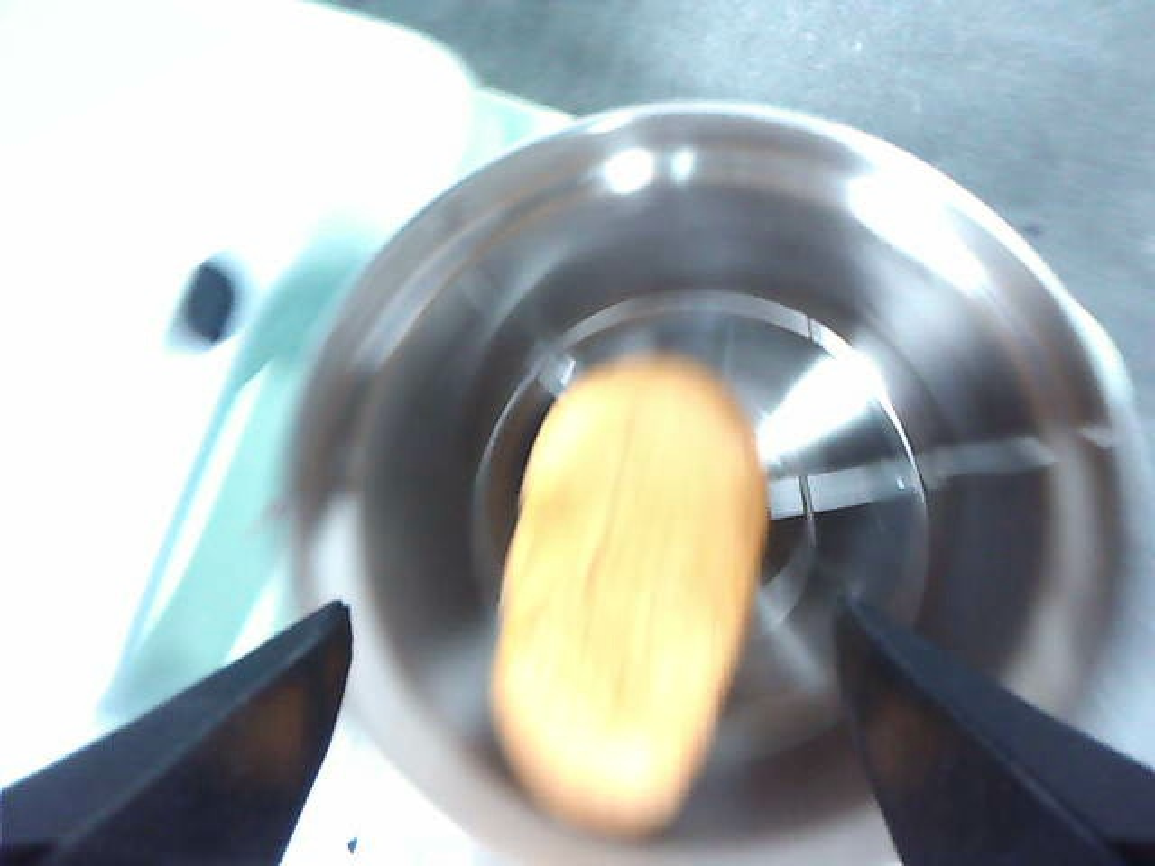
> is the potato thinner than 0.1 m across
1: Yes 2: No
1: Yes
> The potato length?
1: 0.097 m 2: 0.210 m 3: 0.309 m 4: 0.143 m
1: 0.097 m
